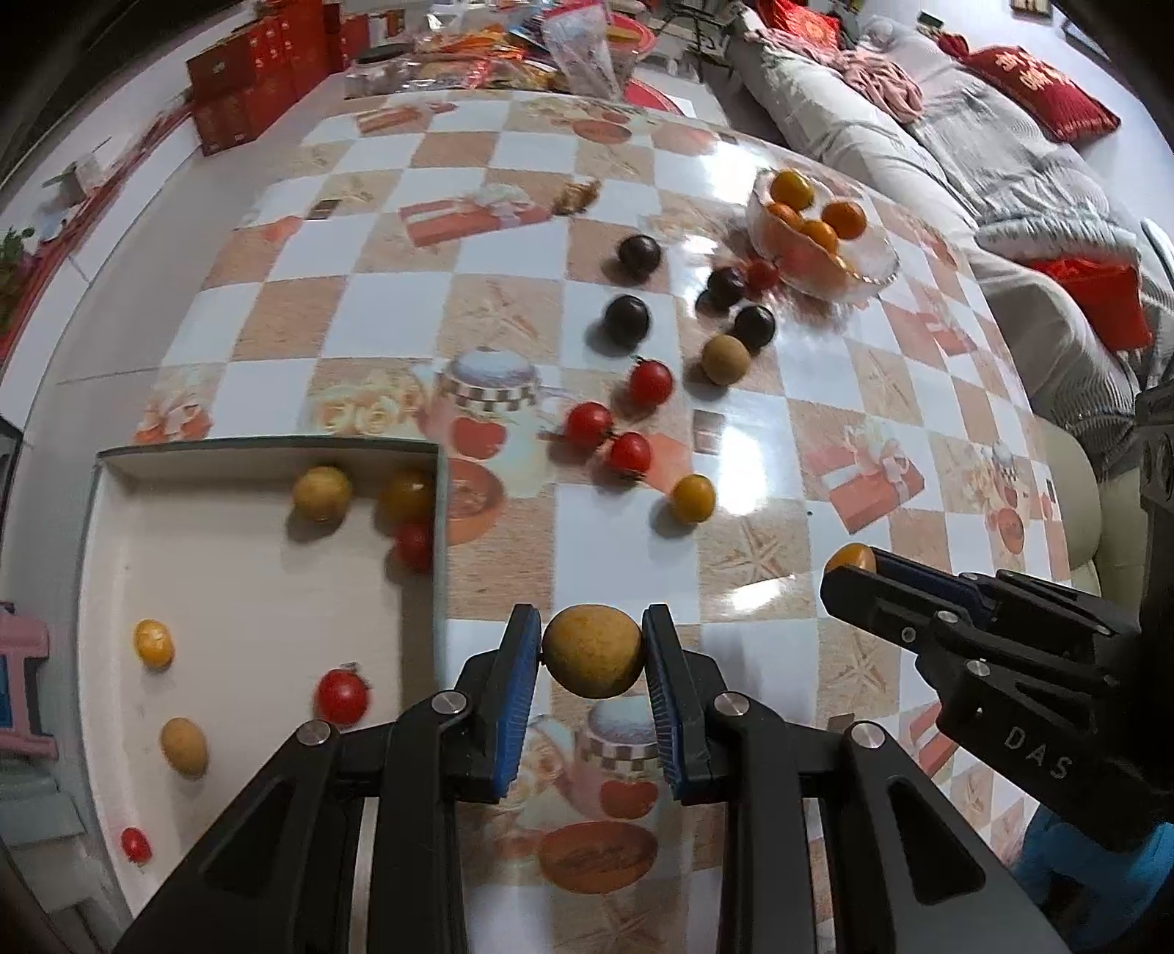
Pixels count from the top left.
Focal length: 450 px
To start with the leftmost of the two items in the image, which should the arm pick up, the orange-yellow tomato at (692, 497) or the darker yellow-brown fruit at (408, 494)? The darker yellow-brown fruit.
From the camera's view, which side of the darker yellow-brown fruit at (408, 494) should I push, right or left, to slide it toward the red tomato at (761, 273)? Left.
